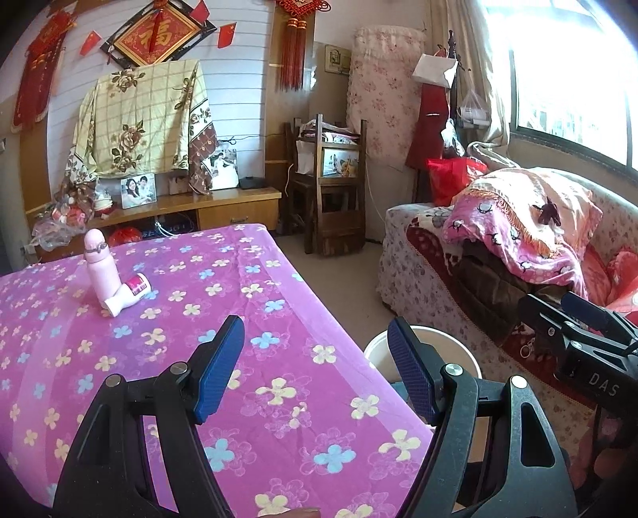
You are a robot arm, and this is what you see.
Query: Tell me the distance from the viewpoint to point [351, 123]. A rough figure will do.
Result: 159 cm
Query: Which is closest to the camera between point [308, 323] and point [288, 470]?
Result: Point [288, 470]
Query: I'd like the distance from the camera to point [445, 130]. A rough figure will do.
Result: 109 cm
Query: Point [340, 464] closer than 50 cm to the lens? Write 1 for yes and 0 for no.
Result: 1
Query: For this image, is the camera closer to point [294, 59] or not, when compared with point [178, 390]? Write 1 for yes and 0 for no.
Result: 0
